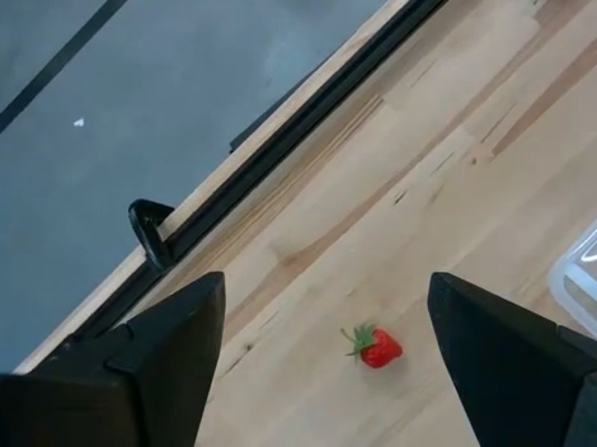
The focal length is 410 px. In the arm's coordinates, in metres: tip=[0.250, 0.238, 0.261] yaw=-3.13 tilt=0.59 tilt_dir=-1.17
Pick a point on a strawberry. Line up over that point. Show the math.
Strawberry: at (379, 346)
Spot straight below the gripper: (388, 300)
Offset right in the image: about -0.008 m
Offset up in the image: about -0.038 m
Image right, in the arm's axes = (cos(yaw), sin(yaw)) = (cos(-3.13), sin(-3.13)) = (-1.000, -0.012)
Image up, in the arm's axes = (-sin(yaw), cos(yaw)) = (0.012, -1.000)
Move = offset right * image right + offset up * image up = -0.008 * (-1.000, -0.012) + (-0.038) * (0.012, -1.000) = (0.008, 0.038) m
New position = tip + move = (0.250, 0.238) + (0.008, 0.038) = (0.258, 0.276) m
Distance to move = sqrt(0.008^2 + 0.038^2) = 0.039 m
Already lined up (within 0.02 m)? 0.039 >= 0.02, so no
